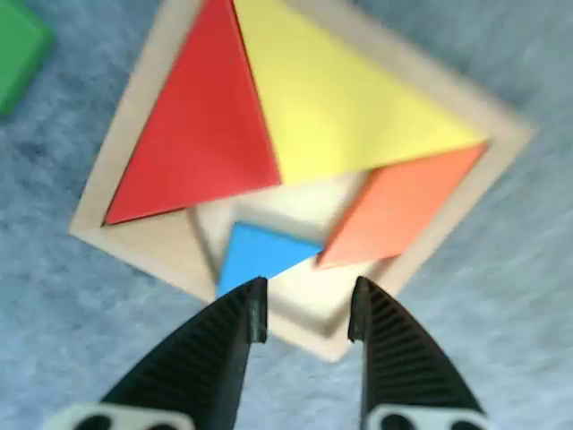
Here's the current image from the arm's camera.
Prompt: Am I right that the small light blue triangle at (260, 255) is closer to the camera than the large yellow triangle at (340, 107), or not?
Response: no

